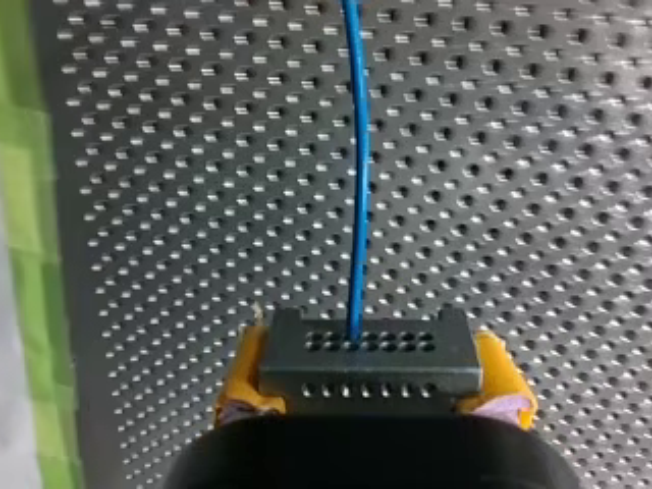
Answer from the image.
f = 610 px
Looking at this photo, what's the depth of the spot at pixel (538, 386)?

around 42.7 cm

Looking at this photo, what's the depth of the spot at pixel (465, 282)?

around 39.9 cm

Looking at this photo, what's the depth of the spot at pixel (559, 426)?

around 44.0 cm

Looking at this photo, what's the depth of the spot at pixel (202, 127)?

around 38.6 cm

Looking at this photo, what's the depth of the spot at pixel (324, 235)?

around 40.4 cm

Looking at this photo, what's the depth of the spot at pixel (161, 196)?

around 41.5 cm

